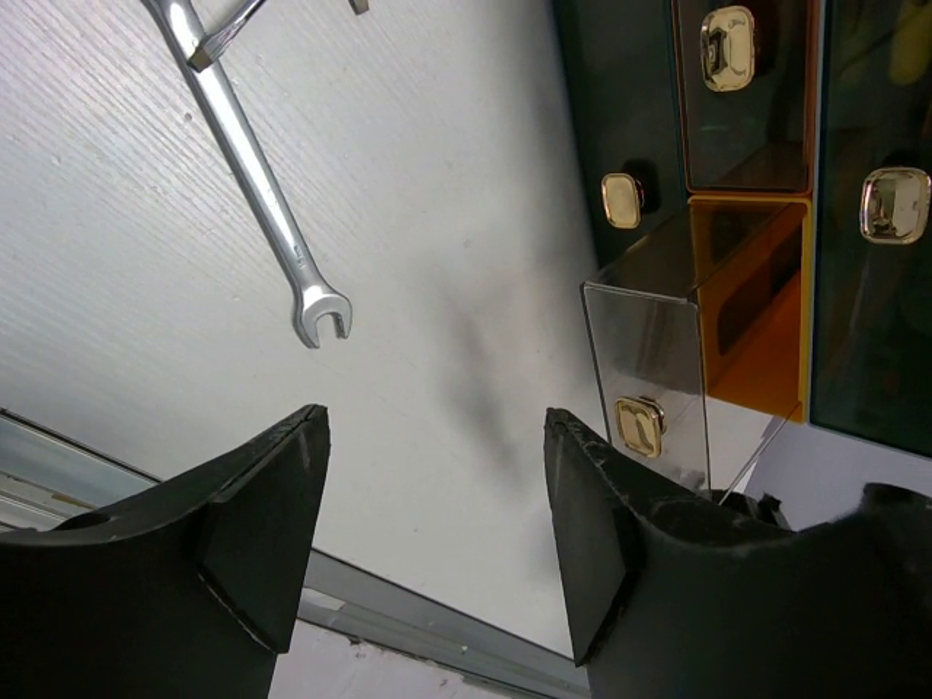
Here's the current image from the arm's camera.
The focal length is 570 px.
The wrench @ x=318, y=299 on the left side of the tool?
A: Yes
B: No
A
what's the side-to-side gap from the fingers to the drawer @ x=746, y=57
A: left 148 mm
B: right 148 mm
B
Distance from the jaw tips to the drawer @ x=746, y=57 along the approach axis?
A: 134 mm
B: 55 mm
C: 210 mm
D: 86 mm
C
